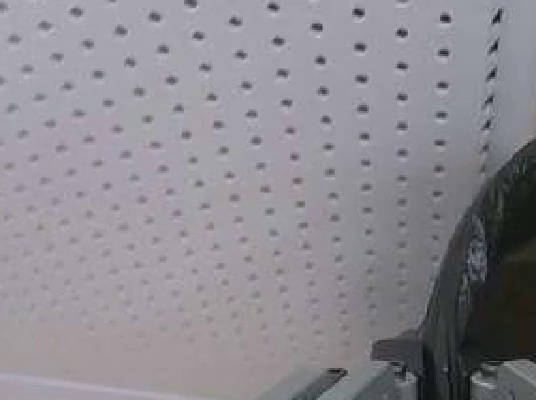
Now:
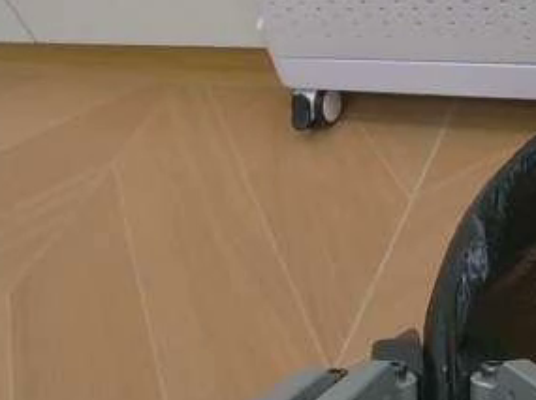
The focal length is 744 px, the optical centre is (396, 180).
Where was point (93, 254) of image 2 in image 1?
out of view
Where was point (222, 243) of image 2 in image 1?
out of view
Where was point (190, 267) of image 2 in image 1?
out of view
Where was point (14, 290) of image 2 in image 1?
out of view
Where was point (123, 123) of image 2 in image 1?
out of view
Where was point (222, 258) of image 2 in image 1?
out of view
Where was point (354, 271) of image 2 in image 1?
out of view
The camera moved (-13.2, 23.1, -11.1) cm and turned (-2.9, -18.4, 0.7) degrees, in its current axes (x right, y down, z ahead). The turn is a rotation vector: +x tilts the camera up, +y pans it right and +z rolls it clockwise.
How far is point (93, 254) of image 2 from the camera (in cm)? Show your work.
Same point in image 1: out of view, so can't triangulate
Estimated depth ≈ 80.9 cm
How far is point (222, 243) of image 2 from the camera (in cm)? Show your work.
Same point in image 1: out of view, so can't triangulate
Estimated depth ≈ 77.0 cm
